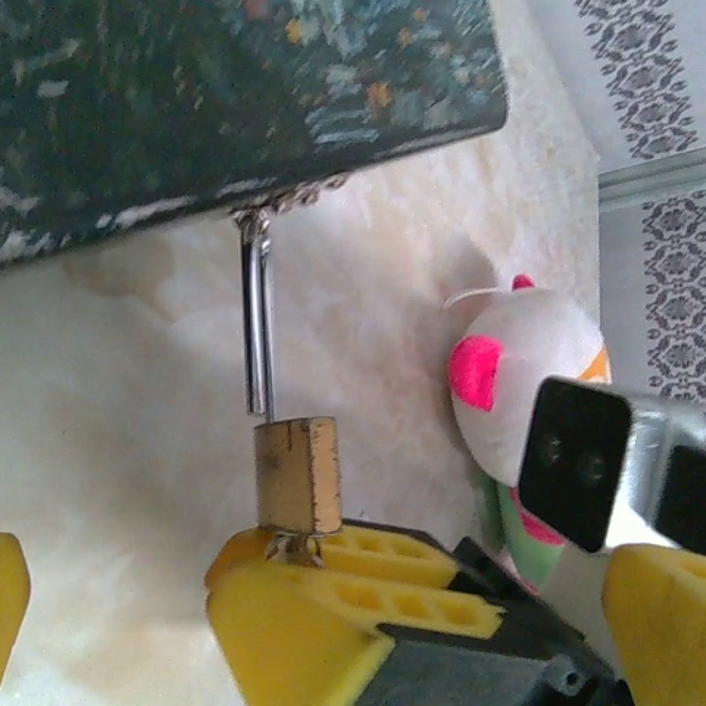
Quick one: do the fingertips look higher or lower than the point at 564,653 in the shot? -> higher
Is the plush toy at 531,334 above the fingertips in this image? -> yes
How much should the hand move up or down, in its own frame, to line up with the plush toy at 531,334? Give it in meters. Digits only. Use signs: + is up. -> -0.048
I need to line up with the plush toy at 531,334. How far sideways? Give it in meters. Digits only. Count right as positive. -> 0.111
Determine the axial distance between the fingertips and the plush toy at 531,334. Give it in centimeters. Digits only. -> 20.4
